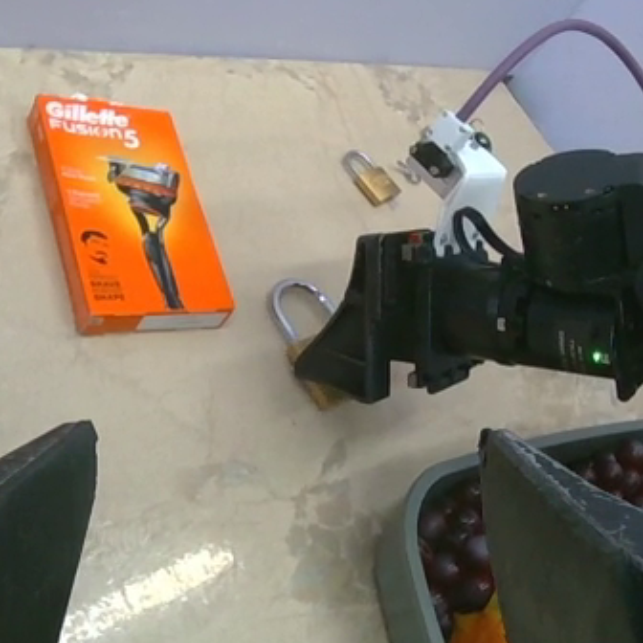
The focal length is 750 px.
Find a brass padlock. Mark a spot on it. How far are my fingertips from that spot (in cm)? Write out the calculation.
Where the fingertips would meet: at (284, 445), depth ≈ 14.8 cm
Brass padlock: at (372, 177), depth ≈ 68.3 cm
Forward = object depth − fingertip depth = 68.3 − 14.8 = 53.5 cm
Right of the fingertips ≈ 5.0 cm
Down from the fingertips ≈ -15.7 cm
Total distance = √(forward² + right² + down²) = √(53.5² + 5.0² + (-15.7)²) = 56.0 cm
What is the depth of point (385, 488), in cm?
51.0
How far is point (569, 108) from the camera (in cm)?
96.2
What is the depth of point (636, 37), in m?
0.884
